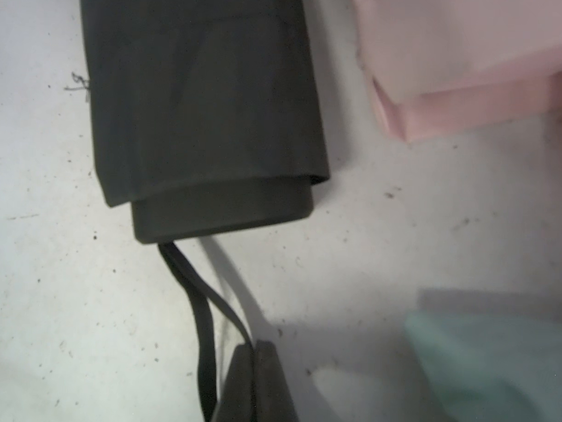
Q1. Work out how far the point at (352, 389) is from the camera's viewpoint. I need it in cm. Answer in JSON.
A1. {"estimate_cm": 10}

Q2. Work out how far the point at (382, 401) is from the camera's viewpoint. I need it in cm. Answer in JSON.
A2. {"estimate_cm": 10}

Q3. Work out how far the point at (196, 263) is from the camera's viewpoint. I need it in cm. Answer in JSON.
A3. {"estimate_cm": 11}

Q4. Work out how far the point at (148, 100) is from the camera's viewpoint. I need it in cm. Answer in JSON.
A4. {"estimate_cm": 8}

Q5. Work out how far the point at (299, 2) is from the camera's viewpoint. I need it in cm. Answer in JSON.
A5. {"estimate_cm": 9}

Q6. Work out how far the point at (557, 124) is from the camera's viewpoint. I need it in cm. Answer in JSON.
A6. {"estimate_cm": 9}

